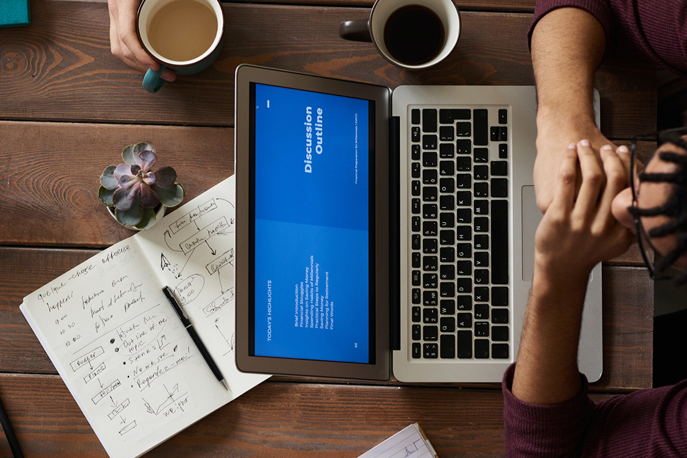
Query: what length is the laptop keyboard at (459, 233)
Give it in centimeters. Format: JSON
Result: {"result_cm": 27.3}
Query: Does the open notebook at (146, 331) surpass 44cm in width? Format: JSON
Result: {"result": false}
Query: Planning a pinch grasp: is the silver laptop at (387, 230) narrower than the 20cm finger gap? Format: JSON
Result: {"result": false}
